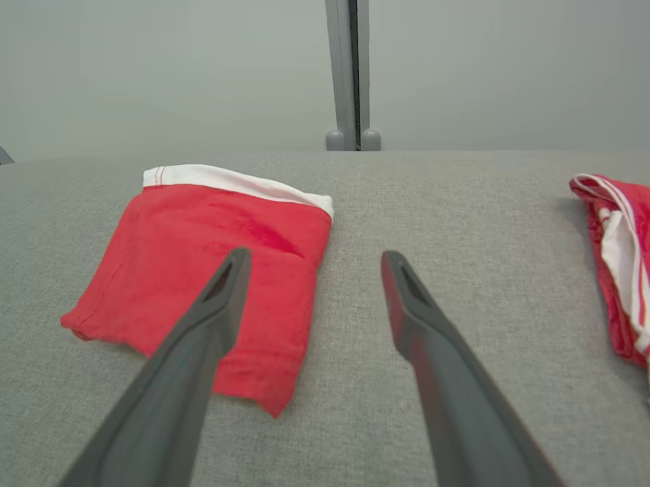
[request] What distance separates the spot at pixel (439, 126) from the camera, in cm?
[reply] Approximately 61.0cm.
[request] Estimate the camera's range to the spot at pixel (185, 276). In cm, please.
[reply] About 19.7cm.
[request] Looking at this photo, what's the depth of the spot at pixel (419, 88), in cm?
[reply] That's 56.8cm.
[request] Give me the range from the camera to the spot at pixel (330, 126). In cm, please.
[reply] It's about 64.9cm away.
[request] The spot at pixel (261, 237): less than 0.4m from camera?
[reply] Yes.
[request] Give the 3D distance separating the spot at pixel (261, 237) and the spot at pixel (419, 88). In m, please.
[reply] Best guess: 0.476m.
